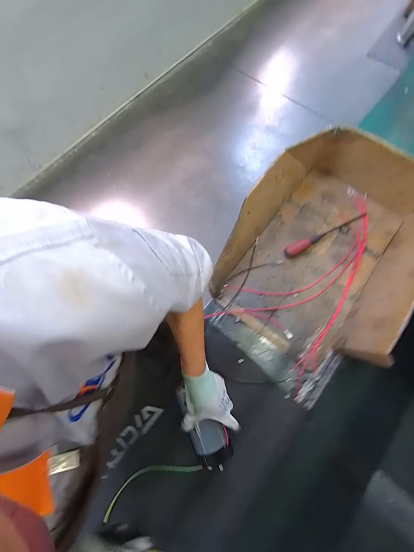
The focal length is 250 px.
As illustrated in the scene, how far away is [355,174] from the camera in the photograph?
70.1 centimetres

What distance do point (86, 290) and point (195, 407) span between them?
15.30 inches

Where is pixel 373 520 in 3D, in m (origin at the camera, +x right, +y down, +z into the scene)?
(0.336, 0.494, 0.495)

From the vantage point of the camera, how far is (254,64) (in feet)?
6.380

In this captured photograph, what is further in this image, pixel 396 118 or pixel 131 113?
pixel 131 113

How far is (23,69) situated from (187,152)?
92.3cm

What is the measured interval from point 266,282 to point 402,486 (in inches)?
20.44

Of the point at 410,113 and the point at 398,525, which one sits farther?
the point at 410,113

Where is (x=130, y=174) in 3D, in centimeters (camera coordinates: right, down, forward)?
(-50.6, -67.1, 164.4)

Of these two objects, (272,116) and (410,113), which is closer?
(410,113)

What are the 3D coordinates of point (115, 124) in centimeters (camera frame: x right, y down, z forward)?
(-65.0, -107.9, 176.6)

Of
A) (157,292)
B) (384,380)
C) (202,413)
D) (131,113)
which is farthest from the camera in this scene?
(131,113)

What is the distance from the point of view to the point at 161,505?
0.507 metres

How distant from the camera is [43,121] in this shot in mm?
1445

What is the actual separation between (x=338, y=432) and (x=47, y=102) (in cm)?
196.4

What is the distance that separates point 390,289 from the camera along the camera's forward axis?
57.2cm

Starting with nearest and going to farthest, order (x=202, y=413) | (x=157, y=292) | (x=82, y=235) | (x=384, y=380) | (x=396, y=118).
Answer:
(x=82, y=235) → (x=157, y=292) → (x=202, y=413) → (x=384, y=380) → (x=396, y=118)

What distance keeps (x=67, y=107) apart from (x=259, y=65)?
4.874ft

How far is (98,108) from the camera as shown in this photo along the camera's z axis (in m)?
1.663

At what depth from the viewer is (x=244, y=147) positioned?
172.2 centimetres

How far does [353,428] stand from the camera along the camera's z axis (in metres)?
0.528

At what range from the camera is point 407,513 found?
19.46 inches

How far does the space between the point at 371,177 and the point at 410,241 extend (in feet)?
0.676
